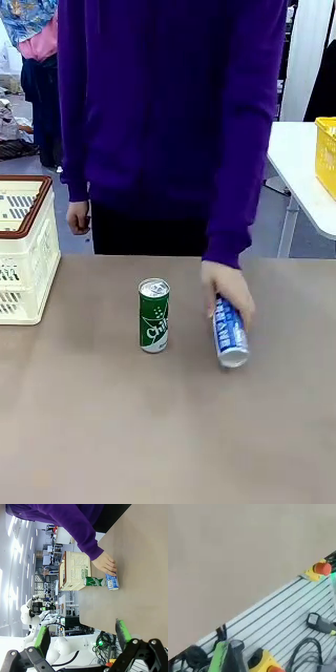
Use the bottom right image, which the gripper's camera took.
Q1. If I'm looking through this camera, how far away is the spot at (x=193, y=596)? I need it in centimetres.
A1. 43.6 cm

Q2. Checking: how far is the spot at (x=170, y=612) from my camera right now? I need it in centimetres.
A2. 41.5 cm

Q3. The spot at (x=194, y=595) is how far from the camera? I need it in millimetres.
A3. 438 mm

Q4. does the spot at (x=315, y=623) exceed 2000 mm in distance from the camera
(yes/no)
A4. no

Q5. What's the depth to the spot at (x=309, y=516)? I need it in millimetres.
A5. 570 mm

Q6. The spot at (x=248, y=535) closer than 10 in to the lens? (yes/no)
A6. no

